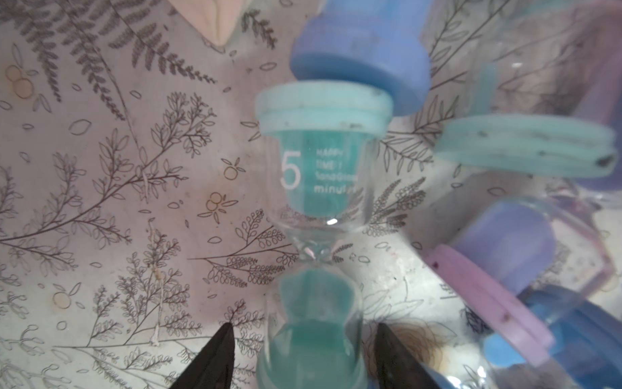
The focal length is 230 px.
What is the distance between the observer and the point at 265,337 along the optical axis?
0.279ft

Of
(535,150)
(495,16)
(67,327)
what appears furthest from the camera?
(67,327)

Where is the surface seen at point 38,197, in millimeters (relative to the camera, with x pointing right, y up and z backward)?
(-125, -1, -101)

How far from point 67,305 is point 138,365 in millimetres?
46

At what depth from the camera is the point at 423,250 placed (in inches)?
4.04

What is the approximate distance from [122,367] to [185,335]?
0.133 feet

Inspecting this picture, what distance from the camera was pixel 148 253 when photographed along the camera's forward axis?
0.343 ft

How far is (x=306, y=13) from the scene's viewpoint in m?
0.09

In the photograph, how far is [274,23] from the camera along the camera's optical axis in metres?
0.09

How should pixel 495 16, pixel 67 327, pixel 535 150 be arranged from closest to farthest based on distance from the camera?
pixel 535 150 < pixel 495 16 < pixel 67 327

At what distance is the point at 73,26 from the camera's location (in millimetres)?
91

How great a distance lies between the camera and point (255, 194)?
100mm

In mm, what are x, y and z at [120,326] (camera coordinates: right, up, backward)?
(-97, -63, -110)

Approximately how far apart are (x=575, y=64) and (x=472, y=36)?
4.1 centimetres

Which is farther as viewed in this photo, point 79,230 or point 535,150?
point 79,230

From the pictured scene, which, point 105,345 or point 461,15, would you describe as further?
point 105,345

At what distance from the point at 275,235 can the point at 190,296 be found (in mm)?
51

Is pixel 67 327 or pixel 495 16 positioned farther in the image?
pixel 67 327

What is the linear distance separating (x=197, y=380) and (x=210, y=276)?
48 mm

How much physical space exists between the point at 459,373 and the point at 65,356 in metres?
0.20

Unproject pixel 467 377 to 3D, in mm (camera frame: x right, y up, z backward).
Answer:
(79, -86, -112)

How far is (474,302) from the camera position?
69mm

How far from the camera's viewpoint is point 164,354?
11.2cm
